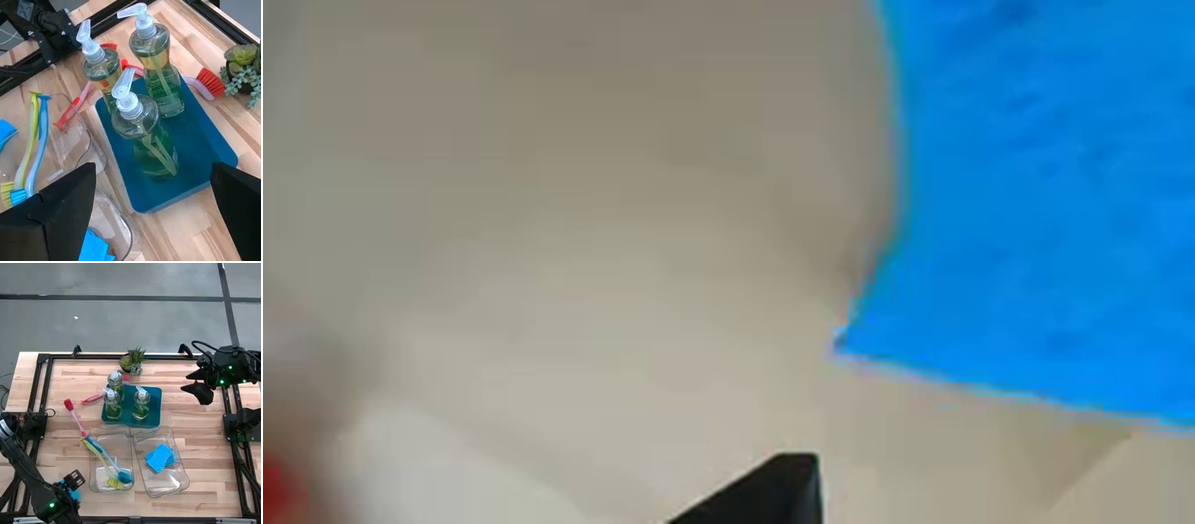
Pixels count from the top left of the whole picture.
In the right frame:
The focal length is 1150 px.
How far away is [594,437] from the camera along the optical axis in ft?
0.76

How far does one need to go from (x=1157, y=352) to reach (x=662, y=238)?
8.5cm

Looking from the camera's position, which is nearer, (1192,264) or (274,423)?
(1192,264)

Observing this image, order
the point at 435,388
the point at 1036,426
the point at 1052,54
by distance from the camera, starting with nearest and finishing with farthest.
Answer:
the point at 1052,54, the point at 1036,426, the point at 435,388

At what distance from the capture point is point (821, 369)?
21.0 centimetres

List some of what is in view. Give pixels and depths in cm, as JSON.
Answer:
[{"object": "loose blue sponge", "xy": [1150, 47], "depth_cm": 14.9}]

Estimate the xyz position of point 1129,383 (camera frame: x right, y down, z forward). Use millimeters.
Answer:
(64, 20, 177)

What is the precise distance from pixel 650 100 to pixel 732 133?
0.01 m

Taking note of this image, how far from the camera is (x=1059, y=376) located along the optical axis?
18.0cm

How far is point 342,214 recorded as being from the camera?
21.6cm

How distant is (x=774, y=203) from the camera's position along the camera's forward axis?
194 millimetres

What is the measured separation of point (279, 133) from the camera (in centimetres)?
21.0

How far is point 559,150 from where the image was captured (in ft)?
0.65

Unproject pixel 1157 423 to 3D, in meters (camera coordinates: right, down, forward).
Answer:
(0.078, 0.029, 0.198)

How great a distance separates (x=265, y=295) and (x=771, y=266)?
9.4cm

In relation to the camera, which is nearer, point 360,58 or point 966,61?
point 966,61

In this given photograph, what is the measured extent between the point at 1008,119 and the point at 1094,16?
0.063 feet

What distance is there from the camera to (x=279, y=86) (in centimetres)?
20.5
